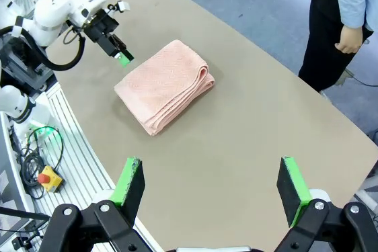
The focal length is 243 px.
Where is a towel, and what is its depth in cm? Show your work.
Pixel: (164, 85)
Opposite edges: (131, 112), (200, 57)
Span in the image = √((200 - 131)² + (112 - 57)²) = 88 px
Real span ≈ 24.1 cm
Depth = focal length · real span / span in the image = 243 · 24.1 / 88 = 66.5 cm
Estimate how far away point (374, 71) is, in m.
1.567
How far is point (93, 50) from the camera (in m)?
0.861
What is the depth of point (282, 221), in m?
0.510
